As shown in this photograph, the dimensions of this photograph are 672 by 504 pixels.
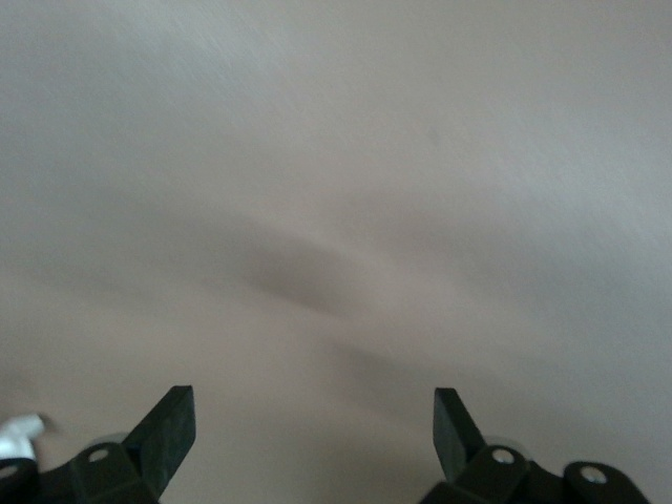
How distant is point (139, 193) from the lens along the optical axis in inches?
8.70

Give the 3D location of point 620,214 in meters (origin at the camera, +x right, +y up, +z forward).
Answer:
(0.143, 0.021, 0.205)

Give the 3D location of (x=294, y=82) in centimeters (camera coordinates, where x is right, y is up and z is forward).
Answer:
(-2.2, 8.6, 20.0)

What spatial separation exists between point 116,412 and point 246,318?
0.375 ft

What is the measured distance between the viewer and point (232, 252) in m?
0.226

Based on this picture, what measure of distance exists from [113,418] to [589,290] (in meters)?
0.298

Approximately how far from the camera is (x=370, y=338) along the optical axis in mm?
233

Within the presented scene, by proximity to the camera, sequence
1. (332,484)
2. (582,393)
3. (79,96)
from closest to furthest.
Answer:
(79,96)
(582,393)
(332,484)

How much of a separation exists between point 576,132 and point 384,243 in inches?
4.24

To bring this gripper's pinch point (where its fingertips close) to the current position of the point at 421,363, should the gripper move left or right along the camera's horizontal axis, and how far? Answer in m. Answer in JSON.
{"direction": "right", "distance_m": 0.058}

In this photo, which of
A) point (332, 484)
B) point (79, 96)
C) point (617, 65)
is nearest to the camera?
point (617, 65)

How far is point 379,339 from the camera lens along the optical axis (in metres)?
0.233

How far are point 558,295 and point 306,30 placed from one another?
188mm

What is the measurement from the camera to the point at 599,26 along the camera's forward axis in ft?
0.603

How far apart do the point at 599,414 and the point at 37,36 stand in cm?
36.7

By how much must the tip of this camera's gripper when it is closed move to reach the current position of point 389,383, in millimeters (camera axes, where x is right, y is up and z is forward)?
(40, -13, 76)

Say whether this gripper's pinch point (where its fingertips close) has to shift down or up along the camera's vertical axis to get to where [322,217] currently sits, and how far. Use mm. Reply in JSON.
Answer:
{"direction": "up", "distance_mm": 83}

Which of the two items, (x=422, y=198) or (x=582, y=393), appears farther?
(x=582, y=393)

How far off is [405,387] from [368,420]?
32 millimetres

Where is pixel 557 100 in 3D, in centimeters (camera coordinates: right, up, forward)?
(10.4, 7.5, 19.3)

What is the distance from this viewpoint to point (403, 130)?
202mm

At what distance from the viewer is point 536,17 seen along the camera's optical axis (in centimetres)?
18.5

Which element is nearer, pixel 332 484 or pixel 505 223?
pixel 505 223

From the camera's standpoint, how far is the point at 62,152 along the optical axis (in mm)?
218

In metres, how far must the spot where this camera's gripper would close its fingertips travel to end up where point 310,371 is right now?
0.078

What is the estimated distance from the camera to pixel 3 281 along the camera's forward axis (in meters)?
0.242
